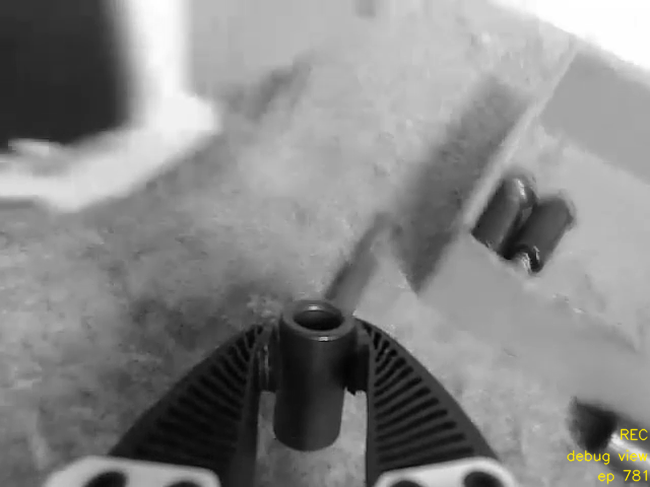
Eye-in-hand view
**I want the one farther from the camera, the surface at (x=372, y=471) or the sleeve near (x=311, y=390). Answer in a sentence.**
Of the surface at (x=372, y=471) and the sleeve near (x=311, y=390), the one with the larger depth is the sleeve near (x=311, y=390).

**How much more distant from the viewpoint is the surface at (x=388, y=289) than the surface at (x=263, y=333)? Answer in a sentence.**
The front-to-back separation from the surface at (x=263, y=333) back to the surface at (x=388, y=289) is 82 mm.

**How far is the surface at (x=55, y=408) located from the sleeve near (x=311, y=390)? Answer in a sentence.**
In the real scene, the surface at (x=55, y=408) and the sleeve near (x=311, y=390) are separated by 92 mm, point to point.

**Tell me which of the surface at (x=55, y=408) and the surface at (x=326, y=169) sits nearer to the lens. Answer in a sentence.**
Of the surface at (x=55, y=408) and the surface at (x=326, y=169), nearest the camera position is the surface at (x=55, y=408).

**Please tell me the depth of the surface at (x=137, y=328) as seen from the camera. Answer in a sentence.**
In this image, the depth of the surface at (x=137, y=328) is roughly 167 mm.

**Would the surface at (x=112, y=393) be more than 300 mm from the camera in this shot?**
nope

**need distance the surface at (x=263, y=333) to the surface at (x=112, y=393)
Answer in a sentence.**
The segment joining the surface at (x=263, y=333) and the surface at (x=112, y=393) has a length of 73 mm.

